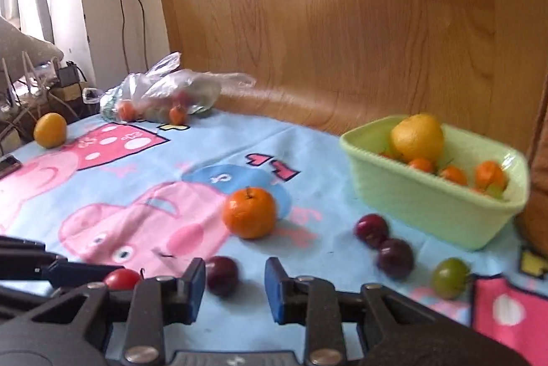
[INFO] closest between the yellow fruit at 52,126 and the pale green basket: pale green basket
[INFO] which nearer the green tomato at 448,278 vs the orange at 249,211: green tomato
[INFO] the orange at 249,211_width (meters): 0.04
